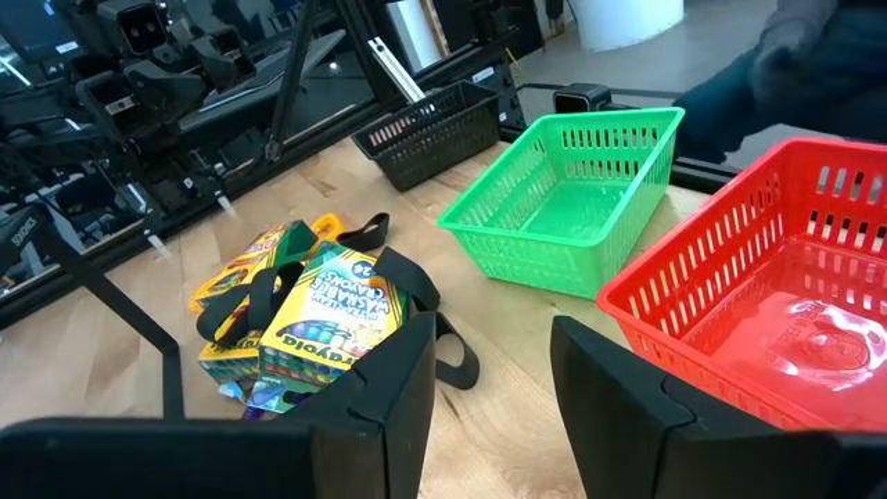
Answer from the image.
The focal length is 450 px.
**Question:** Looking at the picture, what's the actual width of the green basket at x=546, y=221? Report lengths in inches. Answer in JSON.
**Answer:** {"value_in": 7.2}

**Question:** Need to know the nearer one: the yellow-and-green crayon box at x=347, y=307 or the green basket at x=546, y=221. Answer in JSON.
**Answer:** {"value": "yellow-and-green crayon box"}

